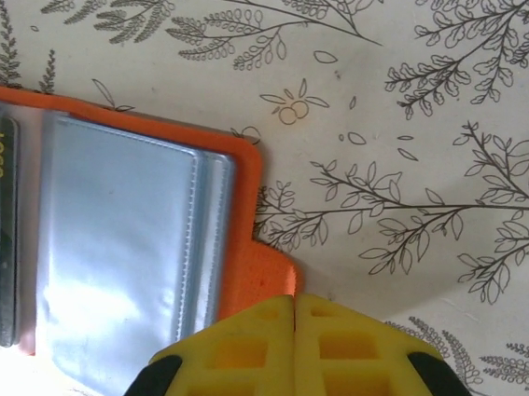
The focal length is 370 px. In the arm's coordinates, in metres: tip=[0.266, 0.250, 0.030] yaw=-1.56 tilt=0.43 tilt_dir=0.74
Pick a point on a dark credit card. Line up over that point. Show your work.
Dark credit card: pixel (3, 129)
Spot straight below the gripper: (310, 285)
Gap right in the picture ≈ -0.096 m
Gap up in the picture ≈ 0.049 m
Picture right, in the arm's axes = (cos(yaw), sin(yaw)) = (cos(-1.56), sin(-1.56)) = (0.011, -1.000)
Picture up, in the arm's axes = (-sin(yaw), cos(yaw)) = (1.000, 0.011)
Move = gap right · picture right + gap up · picture up = -0.096 · (0.011, -1.000) + 0.049 · (1.000, 0.011) = (0.048, 0.097) m
Goal = tip + move = (0.266, 0.250) + (0.048, 0.097) = (0.314, 0.347) m
Distance to move = √(0.048² + 0.097²) = 0.108 m
Lined up already (within 0.02 m)? 0.108 ≥ 0.02, so no
